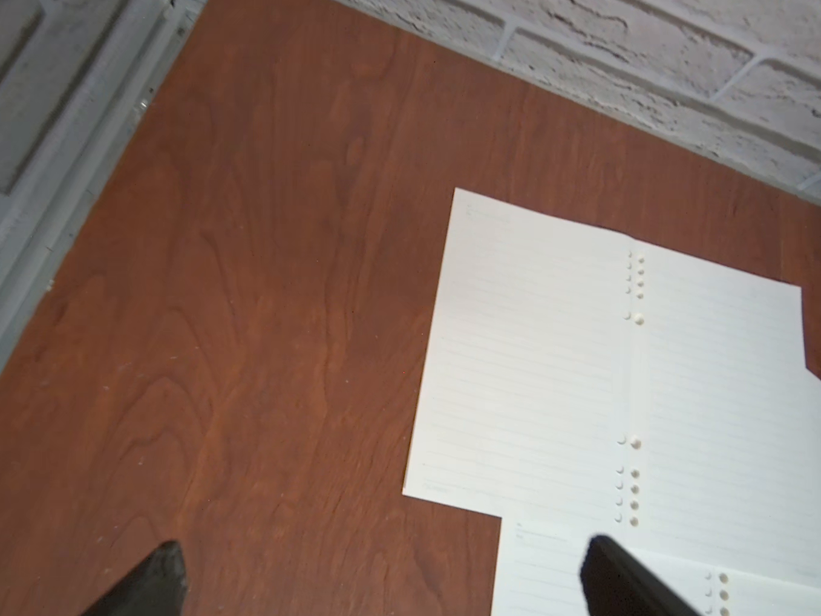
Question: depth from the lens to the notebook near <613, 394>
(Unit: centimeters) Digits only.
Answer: 29.5

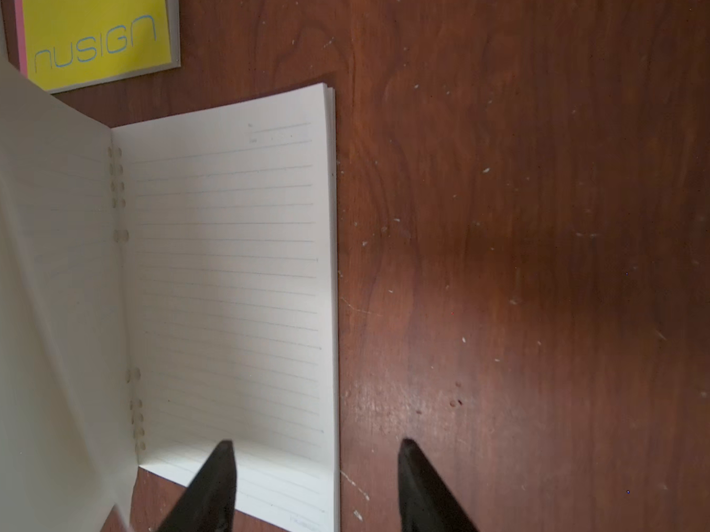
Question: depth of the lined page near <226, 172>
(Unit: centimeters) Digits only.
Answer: 18.0

